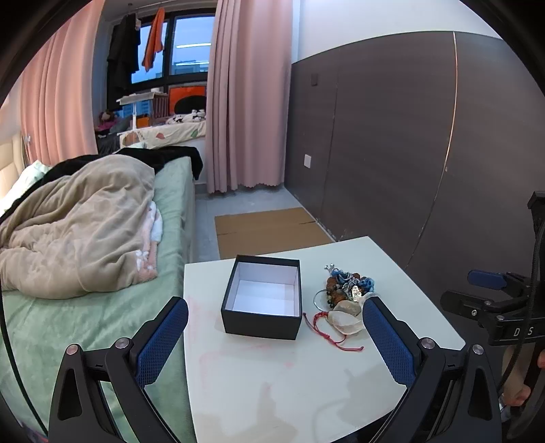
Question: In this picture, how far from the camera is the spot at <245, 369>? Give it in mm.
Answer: 232 mm

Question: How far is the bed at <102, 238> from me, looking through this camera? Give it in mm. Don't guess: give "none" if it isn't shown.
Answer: 338 mm

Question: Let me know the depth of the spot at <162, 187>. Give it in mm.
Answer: 759 mm

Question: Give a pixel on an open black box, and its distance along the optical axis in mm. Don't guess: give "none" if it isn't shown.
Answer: <262, 299>, 334 mm

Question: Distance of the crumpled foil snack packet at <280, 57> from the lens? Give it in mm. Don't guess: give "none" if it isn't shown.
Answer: none

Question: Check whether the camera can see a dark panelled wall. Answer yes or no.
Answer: yes

